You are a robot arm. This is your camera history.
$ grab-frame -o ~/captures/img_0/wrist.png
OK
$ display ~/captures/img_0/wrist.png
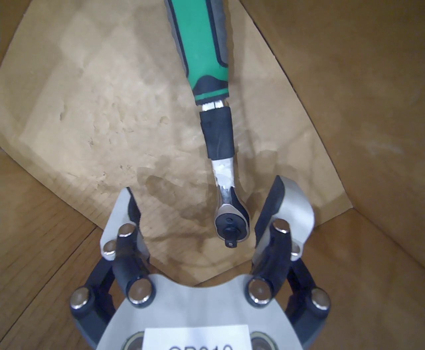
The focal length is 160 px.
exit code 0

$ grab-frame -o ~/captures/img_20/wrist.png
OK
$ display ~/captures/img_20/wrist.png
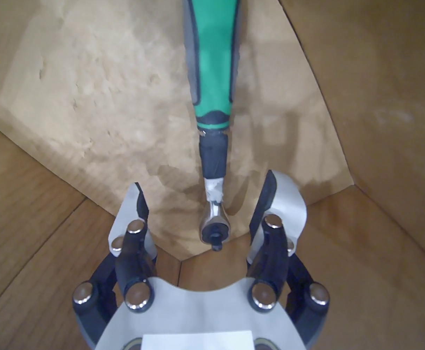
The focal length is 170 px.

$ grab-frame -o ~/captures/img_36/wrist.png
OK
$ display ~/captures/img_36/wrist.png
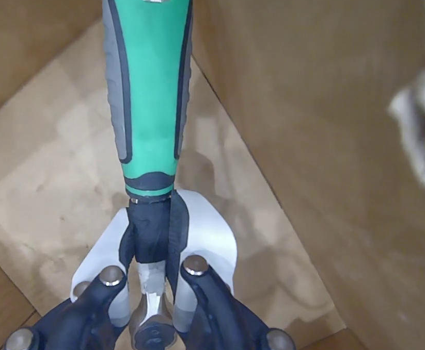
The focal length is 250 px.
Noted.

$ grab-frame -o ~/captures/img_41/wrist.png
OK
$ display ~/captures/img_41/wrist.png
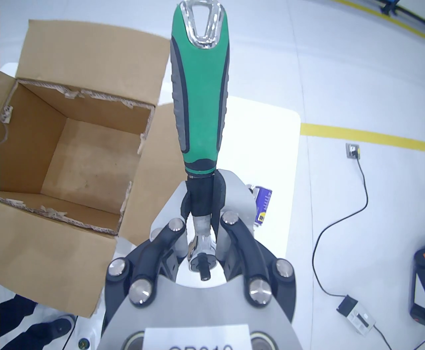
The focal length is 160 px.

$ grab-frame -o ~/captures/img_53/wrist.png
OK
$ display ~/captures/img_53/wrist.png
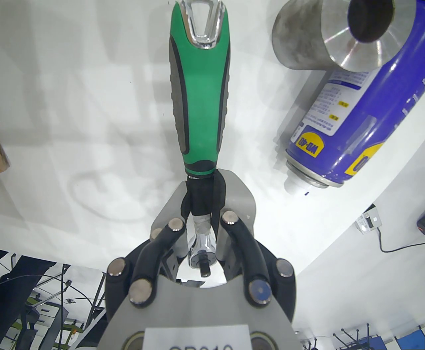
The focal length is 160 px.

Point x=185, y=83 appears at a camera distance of seven centimetres.
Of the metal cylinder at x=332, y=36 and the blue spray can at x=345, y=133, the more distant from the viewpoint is the blue spray can.
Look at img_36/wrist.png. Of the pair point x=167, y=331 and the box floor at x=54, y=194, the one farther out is the box floor at x=54, y=194.
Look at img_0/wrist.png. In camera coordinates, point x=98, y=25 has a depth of nine centimetres.
